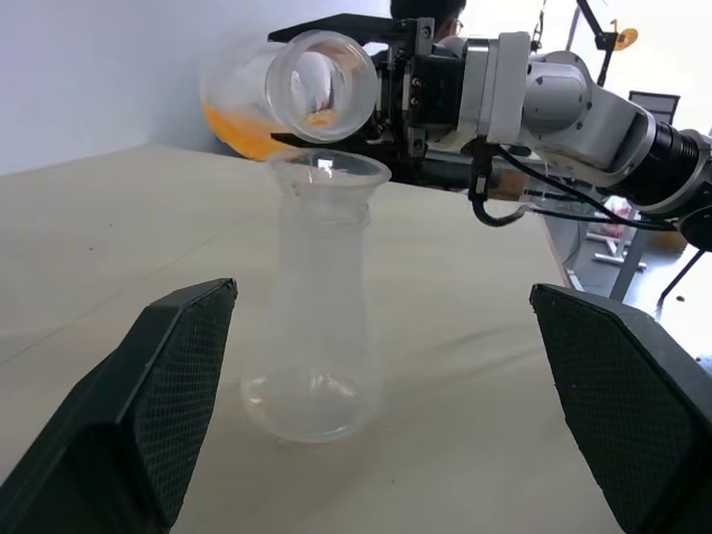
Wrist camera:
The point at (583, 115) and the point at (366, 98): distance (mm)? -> 135 millimetres
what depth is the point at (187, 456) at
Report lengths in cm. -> 7.2 centimetres
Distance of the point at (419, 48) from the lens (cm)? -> 23.0 centimetres
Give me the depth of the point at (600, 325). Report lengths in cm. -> 7.6 centimetres
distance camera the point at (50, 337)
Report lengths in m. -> 0.303 metres
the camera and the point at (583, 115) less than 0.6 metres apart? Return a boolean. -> True
